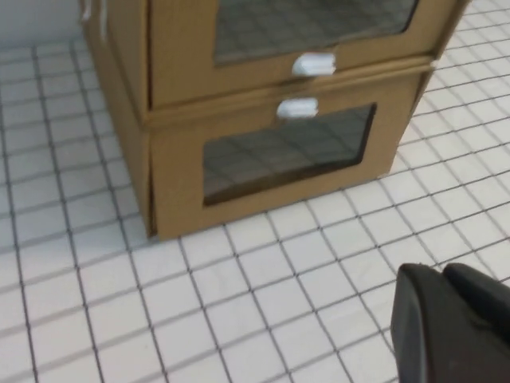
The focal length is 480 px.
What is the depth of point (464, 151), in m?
0.603
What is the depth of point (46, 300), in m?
0.425
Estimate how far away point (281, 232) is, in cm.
49.4
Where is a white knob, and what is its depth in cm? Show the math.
Location: (295, 108)
Edges: (277, 108), (317, 108)
Apparent span = 317 − 277 = 40 px
Real span ≈ 3.6 cm
Depth = focal length × real span / apparent span = 480 × 3.6 / 40 = 43.2 cm
